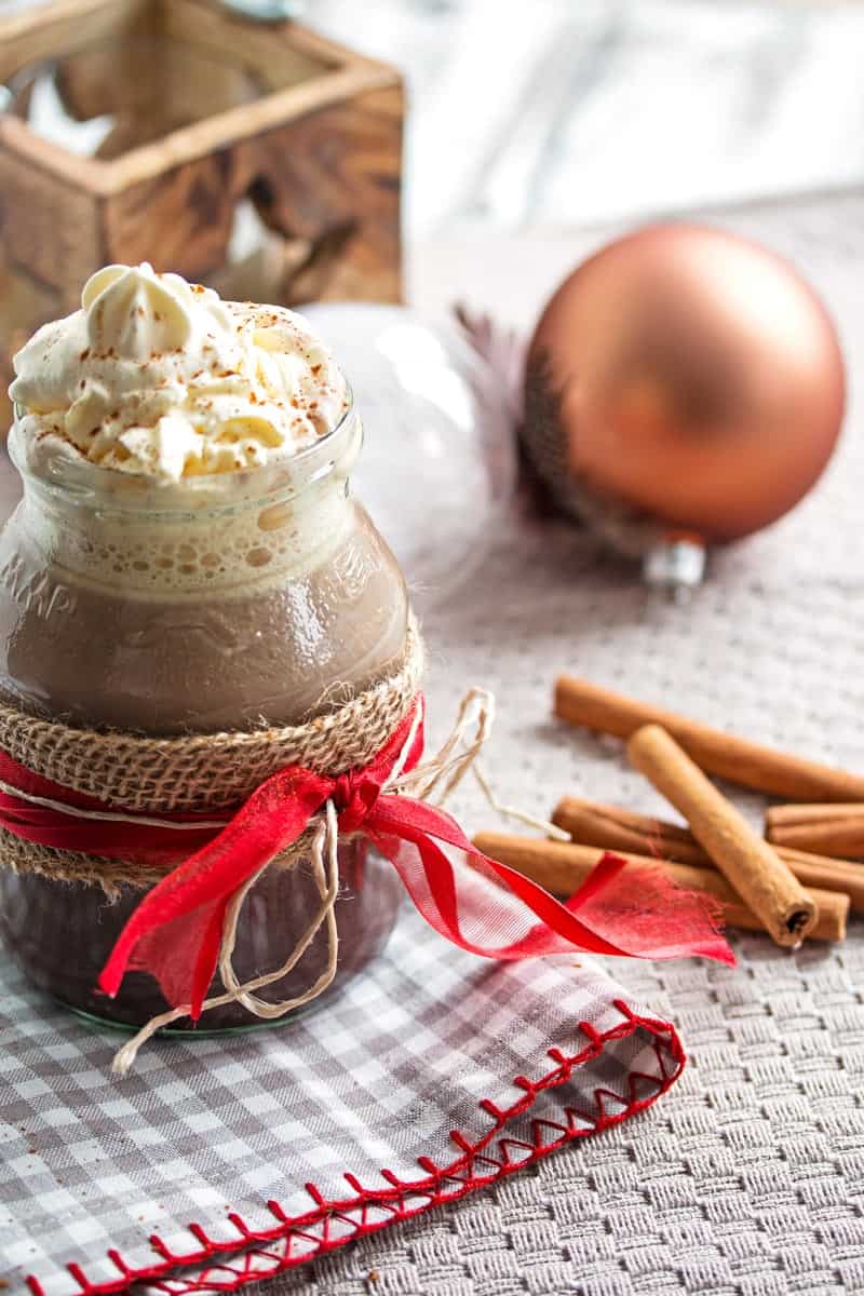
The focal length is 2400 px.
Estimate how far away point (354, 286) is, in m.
0.71
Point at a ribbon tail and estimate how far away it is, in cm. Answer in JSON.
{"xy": [531, 905], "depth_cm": 45.5}
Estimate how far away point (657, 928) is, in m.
0.47
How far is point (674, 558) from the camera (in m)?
0.61
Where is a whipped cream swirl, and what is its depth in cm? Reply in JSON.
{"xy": [173, 381], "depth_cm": 41.5}
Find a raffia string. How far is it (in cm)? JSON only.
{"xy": [326, 869], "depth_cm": 44.9}
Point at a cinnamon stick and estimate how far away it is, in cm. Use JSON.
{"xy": [710, 881], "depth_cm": 50.7}
